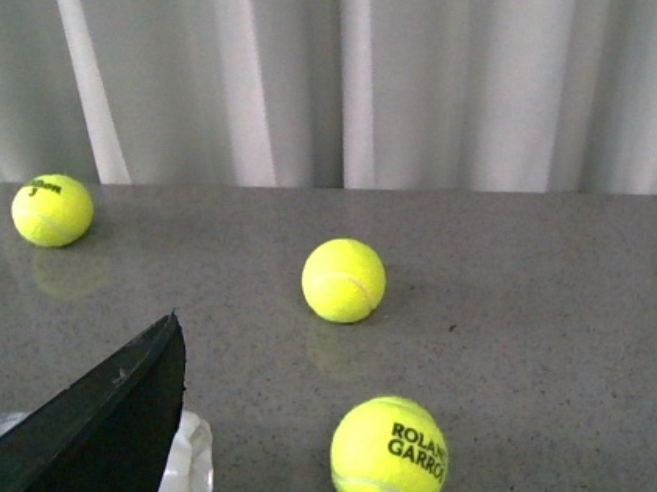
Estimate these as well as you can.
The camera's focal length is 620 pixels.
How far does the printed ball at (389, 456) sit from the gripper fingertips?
25.7 cm
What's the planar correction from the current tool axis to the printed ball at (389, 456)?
left 0.4 cm; down 21.6 cm
